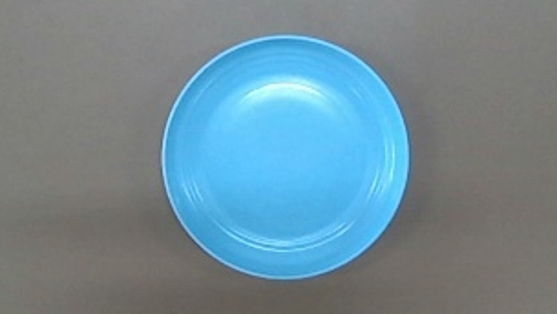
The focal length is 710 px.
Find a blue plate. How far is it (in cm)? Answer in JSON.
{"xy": [283, 159], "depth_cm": 58.3}
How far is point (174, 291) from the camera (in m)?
0.601
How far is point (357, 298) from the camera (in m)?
0.603
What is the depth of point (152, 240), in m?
0.595
